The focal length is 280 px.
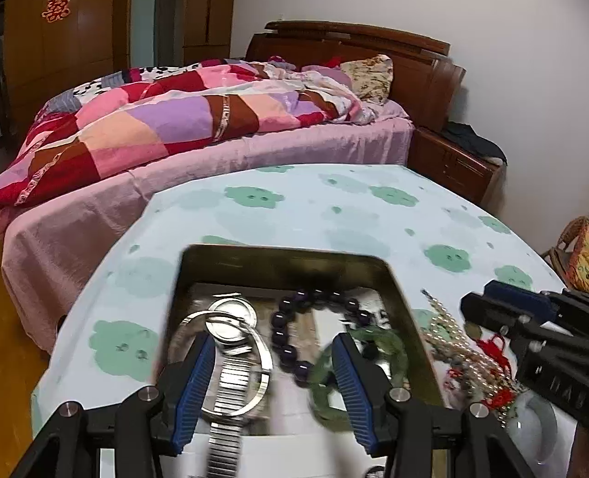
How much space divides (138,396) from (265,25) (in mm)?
3328

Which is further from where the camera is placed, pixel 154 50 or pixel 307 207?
pixel 154 50

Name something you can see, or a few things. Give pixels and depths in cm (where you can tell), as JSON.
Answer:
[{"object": "metal tin", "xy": [392, 296], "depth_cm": 19.2}, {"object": "green bangle", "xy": [324, 377]}, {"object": "purple bead bracelet", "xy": [292, 345]}, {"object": "silver watch", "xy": [230, 336], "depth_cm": 17.2}, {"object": "cloud-print tablecloth", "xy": [315, 207], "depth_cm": 32.2}, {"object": "silver bangle", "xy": [265, 363]}]

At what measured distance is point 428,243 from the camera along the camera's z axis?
305 mm

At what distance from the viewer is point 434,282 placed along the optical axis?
0.259 m

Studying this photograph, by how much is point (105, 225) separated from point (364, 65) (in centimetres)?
173.0

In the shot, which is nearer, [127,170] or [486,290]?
[486,290]

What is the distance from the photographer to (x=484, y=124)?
1416 mm

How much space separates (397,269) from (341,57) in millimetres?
1982

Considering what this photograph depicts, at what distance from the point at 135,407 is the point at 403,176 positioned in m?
0.448

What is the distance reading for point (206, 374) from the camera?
0.309 ft

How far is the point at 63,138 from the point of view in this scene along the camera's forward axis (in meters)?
0.666

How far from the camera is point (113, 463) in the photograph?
0.297 feet

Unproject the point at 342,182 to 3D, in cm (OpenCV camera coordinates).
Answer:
(6.5, -7.7, 37.6)

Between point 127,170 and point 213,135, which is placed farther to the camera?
point 213,135

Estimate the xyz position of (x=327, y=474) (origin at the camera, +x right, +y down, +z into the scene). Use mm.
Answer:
(21, 127, 114)

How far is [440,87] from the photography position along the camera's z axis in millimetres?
1372

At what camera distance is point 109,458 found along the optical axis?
0.092m
